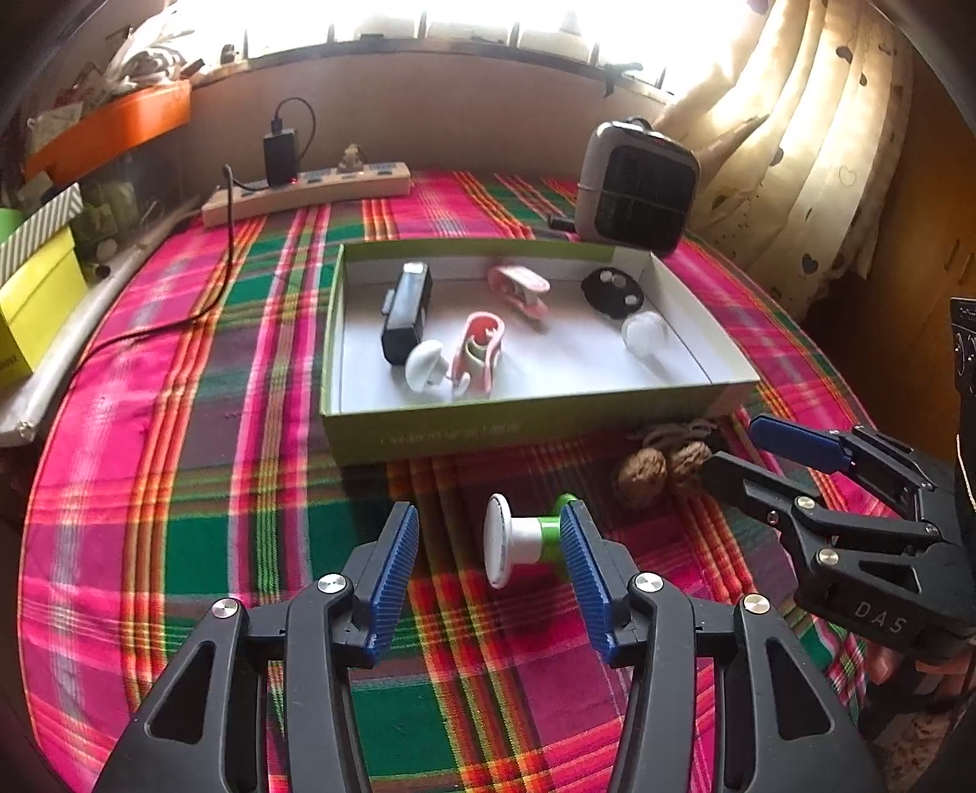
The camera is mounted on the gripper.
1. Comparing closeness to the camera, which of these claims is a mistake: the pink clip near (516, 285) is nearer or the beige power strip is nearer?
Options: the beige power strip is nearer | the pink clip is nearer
the beige power strip is nearer
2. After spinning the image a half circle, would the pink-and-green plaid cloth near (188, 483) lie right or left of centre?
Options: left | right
right
